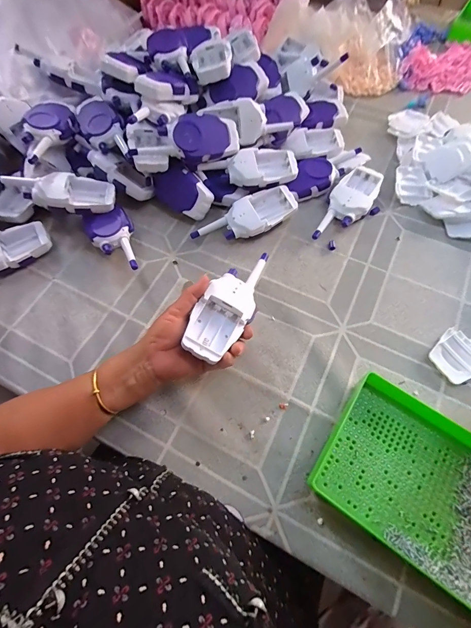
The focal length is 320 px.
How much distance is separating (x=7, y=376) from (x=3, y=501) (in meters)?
0.240

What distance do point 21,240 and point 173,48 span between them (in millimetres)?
363

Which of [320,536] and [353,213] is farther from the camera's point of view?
[353,213]

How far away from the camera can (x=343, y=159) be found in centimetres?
51.6

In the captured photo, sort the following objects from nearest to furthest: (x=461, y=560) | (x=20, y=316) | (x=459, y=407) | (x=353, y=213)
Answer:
(x=461, y=560) → (x=459, y=407) → (x=20, y=316) → (x=353, y=213)

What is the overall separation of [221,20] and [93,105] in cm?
34.3

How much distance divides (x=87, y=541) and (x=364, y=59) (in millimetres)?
790

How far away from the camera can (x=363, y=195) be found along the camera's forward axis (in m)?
0.495

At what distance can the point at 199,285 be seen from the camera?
0.362 m

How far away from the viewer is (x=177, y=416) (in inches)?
15.10

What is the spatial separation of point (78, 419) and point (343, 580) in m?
0.312

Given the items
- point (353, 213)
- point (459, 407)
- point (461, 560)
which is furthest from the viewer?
point (353, 213)

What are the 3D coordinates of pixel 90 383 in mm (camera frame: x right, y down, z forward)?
(-157, 75, 340)

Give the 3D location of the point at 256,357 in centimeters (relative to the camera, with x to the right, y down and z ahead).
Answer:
(2.7, 5.7, 41.5)

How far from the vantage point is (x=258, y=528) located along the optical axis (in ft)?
1.109

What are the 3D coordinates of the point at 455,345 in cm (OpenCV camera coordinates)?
(28.2, 4.0, 41.1)

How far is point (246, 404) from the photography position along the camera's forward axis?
392 millimetres

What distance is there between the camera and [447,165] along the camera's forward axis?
0.497 m

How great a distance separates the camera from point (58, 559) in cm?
18.8

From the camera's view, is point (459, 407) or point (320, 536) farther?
point (459, 407)

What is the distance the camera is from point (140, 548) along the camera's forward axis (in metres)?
0.213

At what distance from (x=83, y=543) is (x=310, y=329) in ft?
1.073

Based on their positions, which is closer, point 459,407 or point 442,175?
point 459,407
